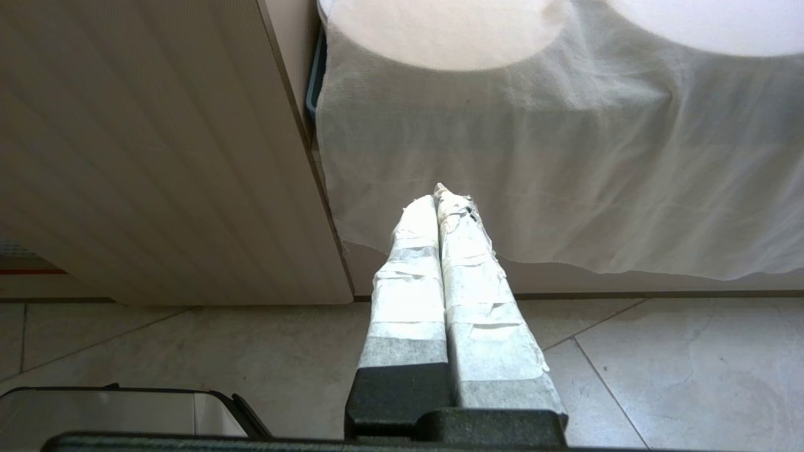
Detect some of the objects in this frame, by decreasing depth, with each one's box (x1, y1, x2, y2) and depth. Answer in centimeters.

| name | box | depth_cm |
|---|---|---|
| blue plastic tray | [306, 27, 327, 124] | 36.9 |
| beige cabinet door | [0, 0, 352, 304] | 36.5 |
| white sheer cloth | [317, 0, 804, 279] | 36.3 |

